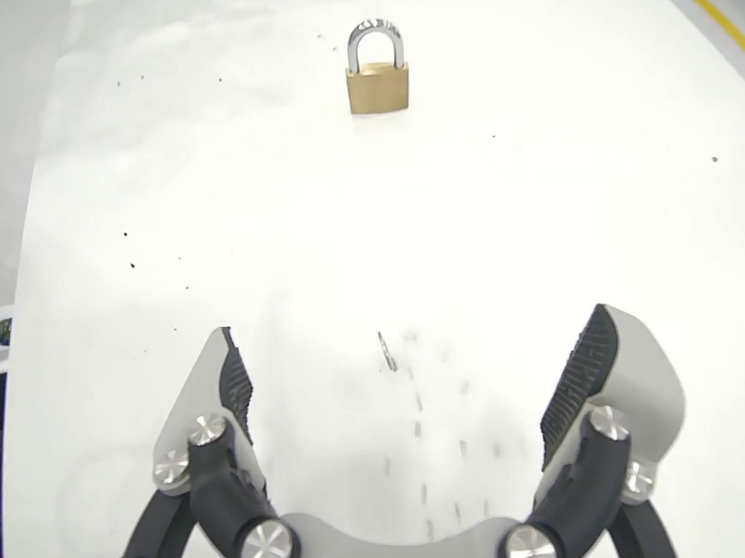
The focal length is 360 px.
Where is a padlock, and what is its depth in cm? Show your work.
Position in the image: (376, 86)
Edges: (347, 69), (406, 63)
Apparent size = √((406 - 347)² + (69 - 63)²) = 59 px
Real size ≈ 4.1 cm
Distance = focal length · real size / apparent size = 360 · 4.1 / 59 = 25.0 cm
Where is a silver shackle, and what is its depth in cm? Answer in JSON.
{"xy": [372, 25], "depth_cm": 22.5}
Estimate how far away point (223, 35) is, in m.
0.32
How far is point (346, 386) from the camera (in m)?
0.19
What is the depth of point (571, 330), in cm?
19.8
